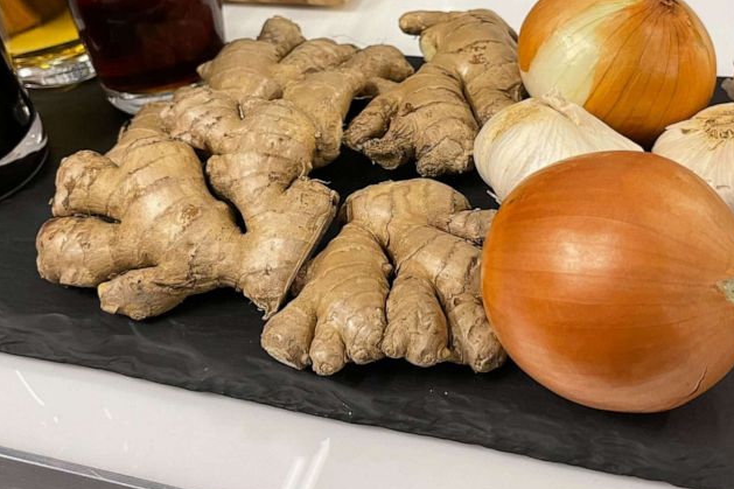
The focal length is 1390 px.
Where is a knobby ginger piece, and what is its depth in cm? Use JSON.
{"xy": [240, 168], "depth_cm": 49.1}
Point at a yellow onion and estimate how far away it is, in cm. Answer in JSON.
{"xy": [624, 281], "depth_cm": 40.0}
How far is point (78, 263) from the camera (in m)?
0.482
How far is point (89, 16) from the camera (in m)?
0.557
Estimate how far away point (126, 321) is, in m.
0.477
